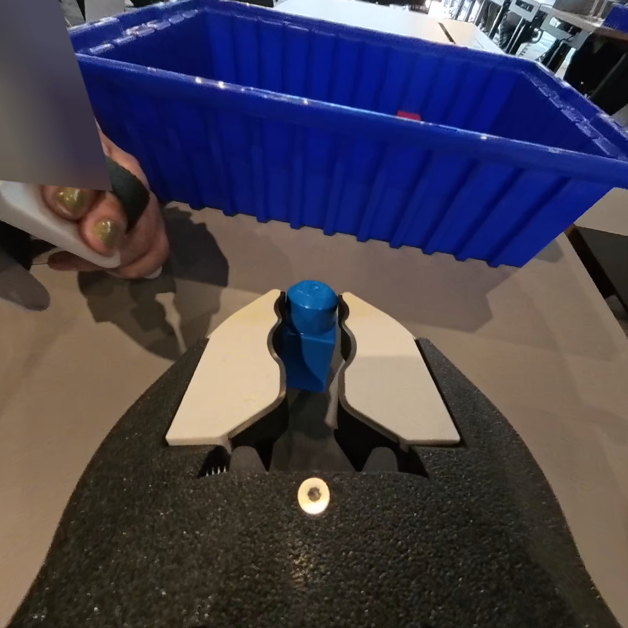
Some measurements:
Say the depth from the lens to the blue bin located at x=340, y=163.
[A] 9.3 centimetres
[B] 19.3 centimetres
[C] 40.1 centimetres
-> B
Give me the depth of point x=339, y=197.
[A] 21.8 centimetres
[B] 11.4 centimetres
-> A
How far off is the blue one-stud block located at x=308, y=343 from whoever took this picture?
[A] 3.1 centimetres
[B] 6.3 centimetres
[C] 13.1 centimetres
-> C
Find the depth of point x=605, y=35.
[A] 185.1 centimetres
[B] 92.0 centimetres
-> A
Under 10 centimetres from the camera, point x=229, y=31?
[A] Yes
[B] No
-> B
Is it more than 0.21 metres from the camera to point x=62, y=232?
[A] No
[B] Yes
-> A
